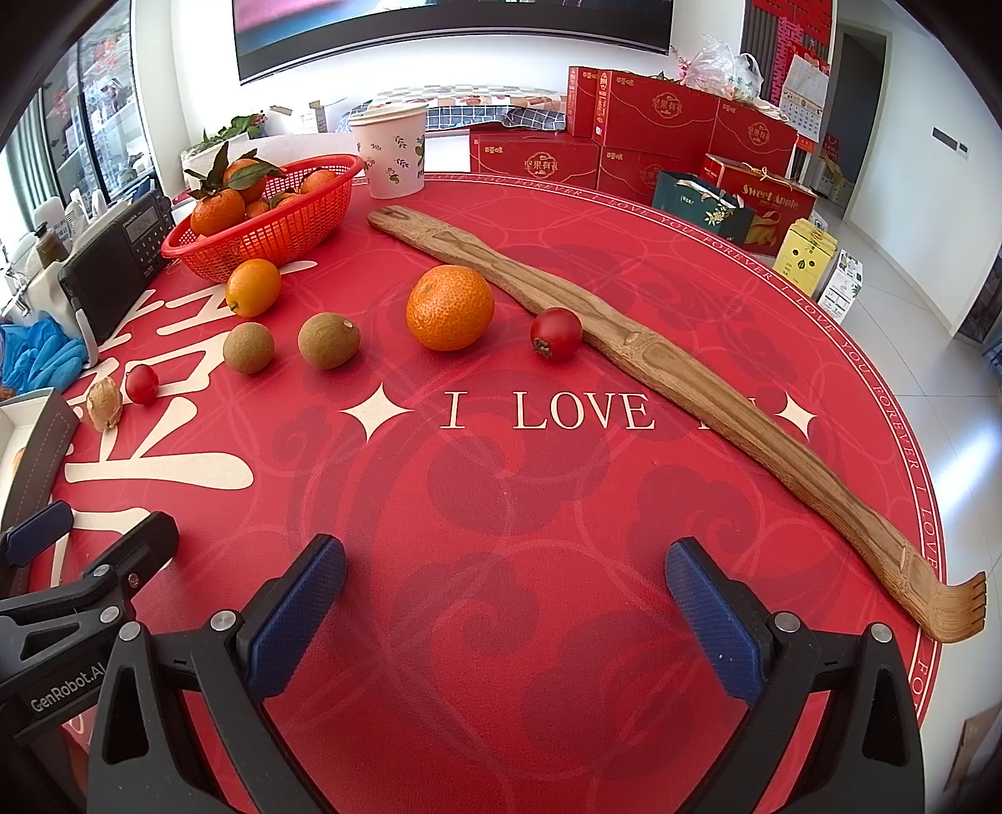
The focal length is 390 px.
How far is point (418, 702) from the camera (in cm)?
8.5
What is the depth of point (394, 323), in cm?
17.7
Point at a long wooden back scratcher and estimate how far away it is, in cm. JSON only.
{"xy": [714, 405], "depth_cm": 13.7}
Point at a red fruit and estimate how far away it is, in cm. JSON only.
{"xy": [555, 332], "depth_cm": 14.9}
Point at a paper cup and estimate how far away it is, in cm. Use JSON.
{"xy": [387, 134], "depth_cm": 23.3}
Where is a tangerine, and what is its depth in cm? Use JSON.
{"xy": [450, 306], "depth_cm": 14.0}
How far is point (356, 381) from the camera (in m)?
0.154
